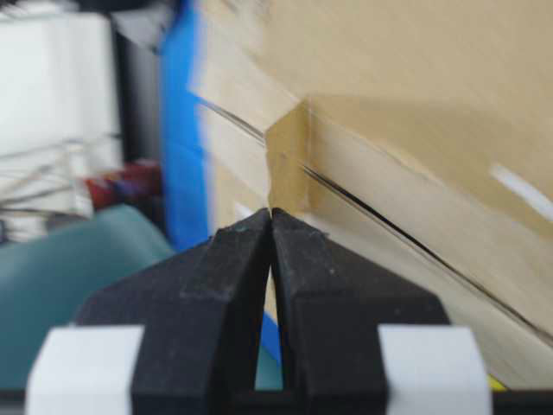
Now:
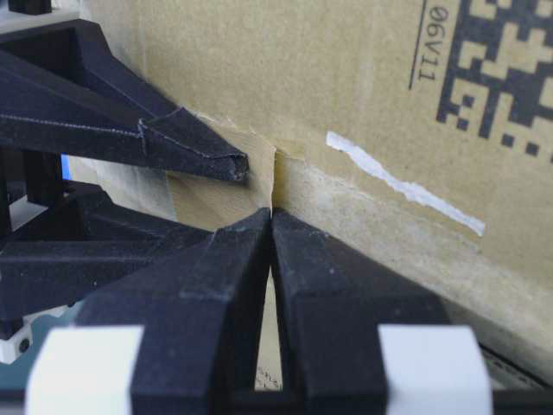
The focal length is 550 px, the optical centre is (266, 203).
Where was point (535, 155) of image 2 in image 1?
out of view
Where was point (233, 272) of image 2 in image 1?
on the gripper
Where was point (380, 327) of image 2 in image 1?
on the gripper
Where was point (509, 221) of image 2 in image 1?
out of view
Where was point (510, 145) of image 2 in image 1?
out of view
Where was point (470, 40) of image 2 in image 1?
out of view
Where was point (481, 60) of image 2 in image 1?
out of view
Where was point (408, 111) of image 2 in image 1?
out of view
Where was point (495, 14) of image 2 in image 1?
out of view
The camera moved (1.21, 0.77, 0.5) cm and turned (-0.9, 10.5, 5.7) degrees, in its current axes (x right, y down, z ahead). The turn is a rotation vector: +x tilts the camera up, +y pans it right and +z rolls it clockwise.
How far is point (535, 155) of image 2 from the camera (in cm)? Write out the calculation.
In image 1: out of view, so can't triangulate
Depth by eye ≈ 10.2 cm
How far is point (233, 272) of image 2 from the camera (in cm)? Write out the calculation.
In image 1: it moves with the camera, so can't triangulate
Depth by eye ≈ 8.9 cm
